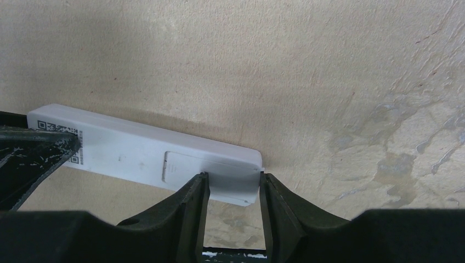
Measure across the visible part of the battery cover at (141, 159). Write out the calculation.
Real span ≈ 3.8 cm
Opposite edges: (136, 182), (149, 125)
Span in pixels = √((149 − 136)² + (182 − 125)²) = 58 px
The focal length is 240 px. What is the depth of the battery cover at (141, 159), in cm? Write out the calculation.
Depth = focal length × real span ÷ span in pixels = 240 × 3.8 ÷ 58 = 15.7 cm
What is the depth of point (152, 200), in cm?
18.8
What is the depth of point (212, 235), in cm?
19.9
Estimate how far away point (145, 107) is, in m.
0.16
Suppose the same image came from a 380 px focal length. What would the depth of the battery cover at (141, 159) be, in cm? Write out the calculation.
Depth = focal length × real span ÷ span in pixels = 380 × 3.8 ÷ 58 = 24.9 cm
